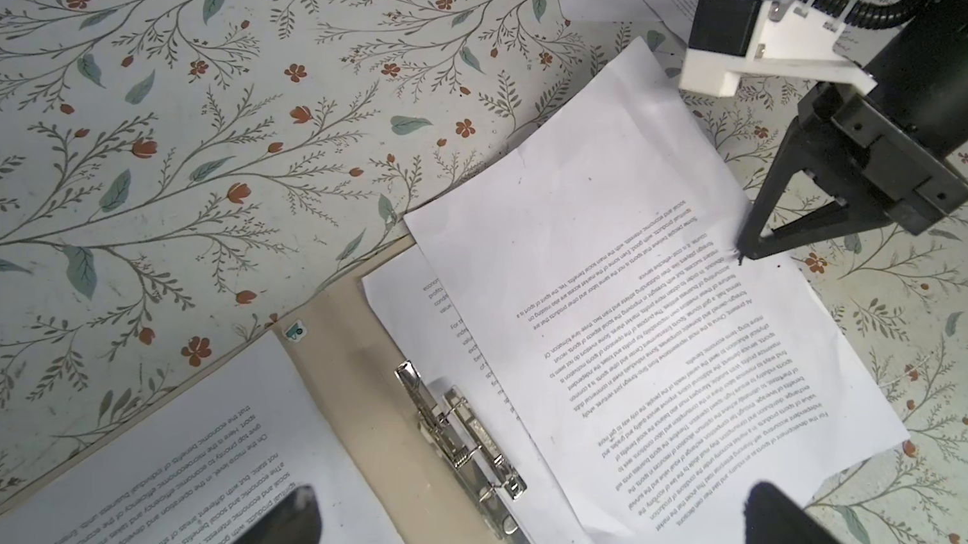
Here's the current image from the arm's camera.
Find which of the metal clip located at 456,450 and the sheet located at 687,383 is closer to the robot's fingertips. Answer in a sentence. -> The metal clip — that one's closer.
